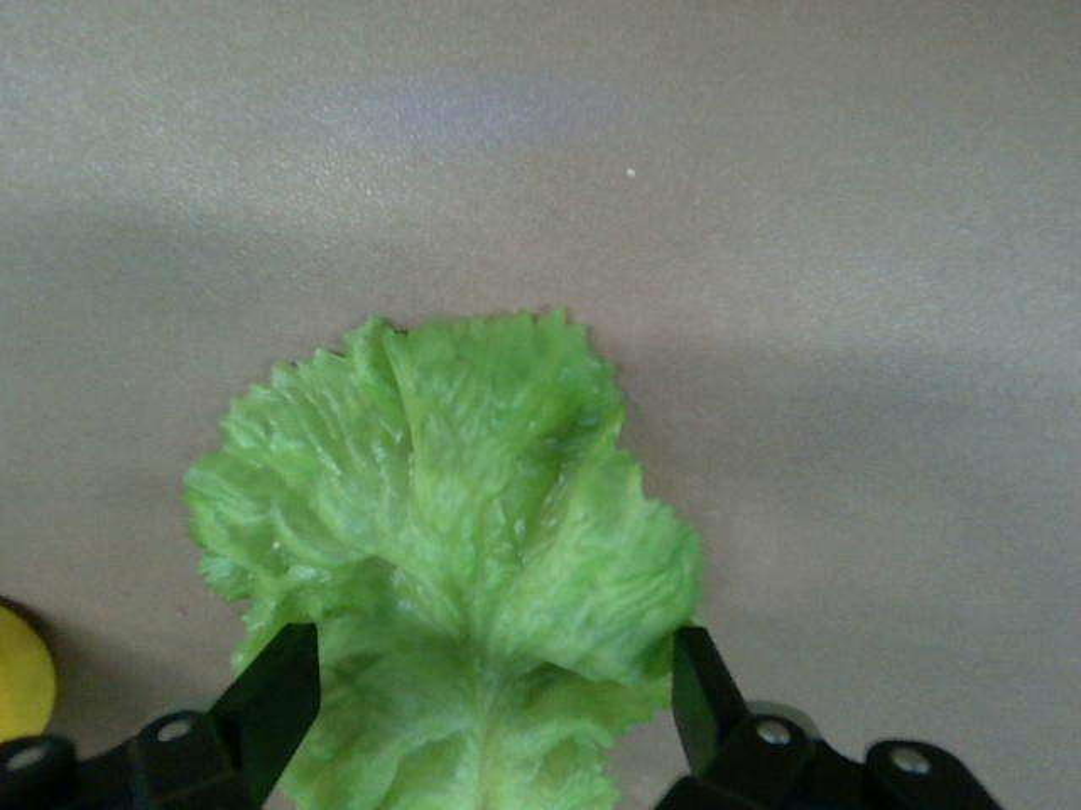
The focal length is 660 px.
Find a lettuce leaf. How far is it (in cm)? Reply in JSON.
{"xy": [446, 549], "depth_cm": 14.2}
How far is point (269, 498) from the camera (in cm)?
14.3
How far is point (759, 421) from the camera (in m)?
0.154
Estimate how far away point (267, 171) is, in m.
0.144
